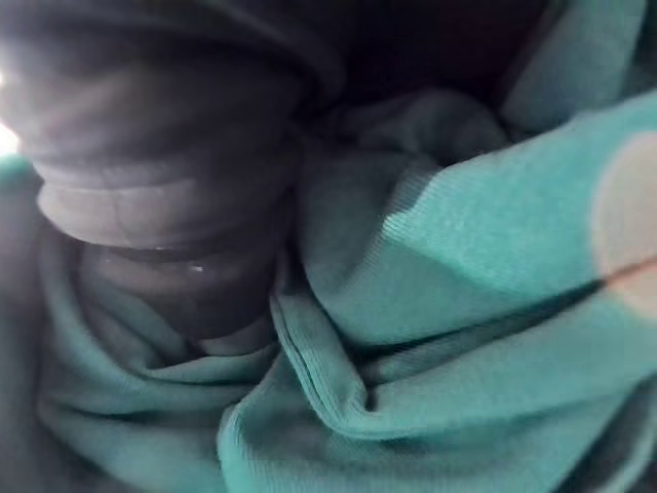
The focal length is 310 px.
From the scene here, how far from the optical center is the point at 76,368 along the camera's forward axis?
7.5 centimetres

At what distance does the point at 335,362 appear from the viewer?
0.064m

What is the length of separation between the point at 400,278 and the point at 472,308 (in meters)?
0.015

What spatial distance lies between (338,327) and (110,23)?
0.215 feet

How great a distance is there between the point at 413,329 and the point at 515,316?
0.020m

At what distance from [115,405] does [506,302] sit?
9.0 centimetres

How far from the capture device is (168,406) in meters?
0.074

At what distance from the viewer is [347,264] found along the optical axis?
67mm

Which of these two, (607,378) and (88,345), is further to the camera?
(88,345)

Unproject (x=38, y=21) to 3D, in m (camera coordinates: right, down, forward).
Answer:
(-0.067, -0.056, 0.071)

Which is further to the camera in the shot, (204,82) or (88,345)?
(88,345)

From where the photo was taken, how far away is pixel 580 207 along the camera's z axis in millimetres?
51

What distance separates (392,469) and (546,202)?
0.056 m

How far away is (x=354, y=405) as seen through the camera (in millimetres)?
61

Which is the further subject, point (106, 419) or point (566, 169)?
point (106, 419)

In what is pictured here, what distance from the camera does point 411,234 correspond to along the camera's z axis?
0.061 metres

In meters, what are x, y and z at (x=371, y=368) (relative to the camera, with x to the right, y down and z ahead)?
(0.011, 0.023, 0.066)

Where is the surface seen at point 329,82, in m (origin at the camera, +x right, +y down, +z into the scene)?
(0.002, -0.039, 0.068)

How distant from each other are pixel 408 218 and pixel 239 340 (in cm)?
5.0

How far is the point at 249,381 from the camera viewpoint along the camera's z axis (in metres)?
0.075

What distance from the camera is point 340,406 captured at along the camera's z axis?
0.199 feet
